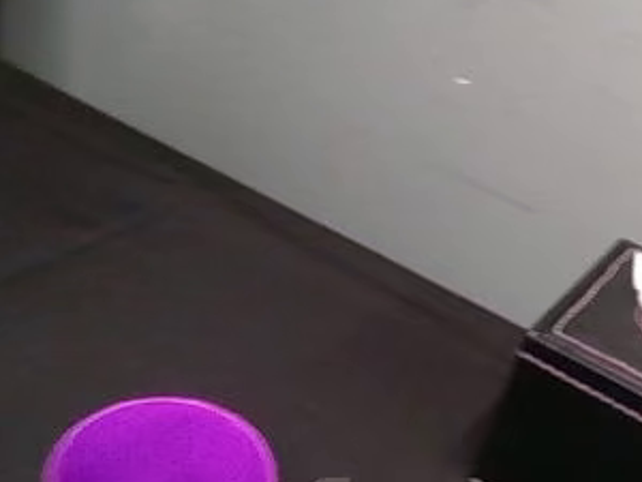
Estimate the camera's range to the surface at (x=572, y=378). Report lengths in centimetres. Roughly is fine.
about 33 cm
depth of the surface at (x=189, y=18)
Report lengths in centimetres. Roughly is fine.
about 95 cm
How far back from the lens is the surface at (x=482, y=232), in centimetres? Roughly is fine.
about 81 cm
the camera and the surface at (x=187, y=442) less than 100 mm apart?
no
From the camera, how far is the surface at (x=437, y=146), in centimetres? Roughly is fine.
about 81 cm
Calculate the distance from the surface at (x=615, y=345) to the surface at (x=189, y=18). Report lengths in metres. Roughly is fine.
about 0.72 m
